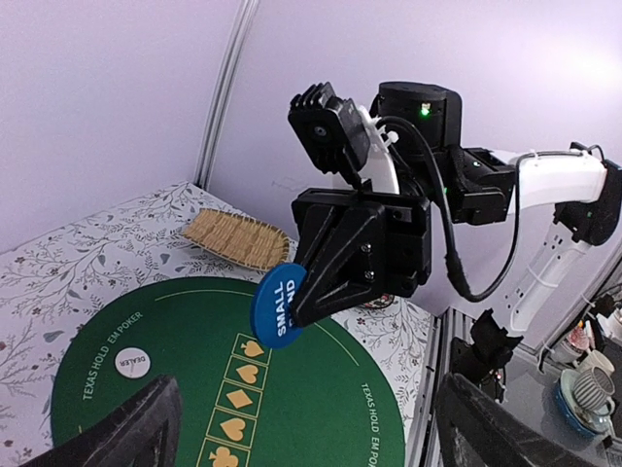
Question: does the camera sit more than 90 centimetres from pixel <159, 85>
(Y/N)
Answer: N.

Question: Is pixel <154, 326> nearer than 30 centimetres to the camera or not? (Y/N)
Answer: N.

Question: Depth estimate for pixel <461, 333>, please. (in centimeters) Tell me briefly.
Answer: Its depth is about 66.8 centimetres.

